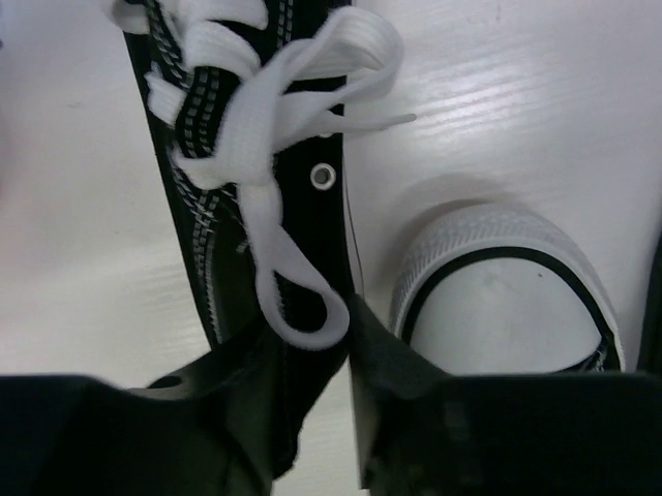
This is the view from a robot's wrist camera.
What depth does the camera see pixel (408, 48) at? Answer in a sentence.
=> The depth of pixel (408, 48) is 6.0 in.
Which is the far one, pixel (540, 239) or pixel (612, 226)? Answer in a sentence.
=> Of the two, pixel (540, 239) and pixel (612, 226), the farther is pixel (612, 226).
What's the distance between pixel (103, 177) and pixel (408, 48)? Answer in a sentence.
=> The direct distance between pixel (103, 177) and pixel (408, 48) works out to 5.4 in.
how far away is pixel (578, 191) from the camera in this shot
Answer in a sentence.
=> Pixel (578, 191) sits 6.3 in from the camera.
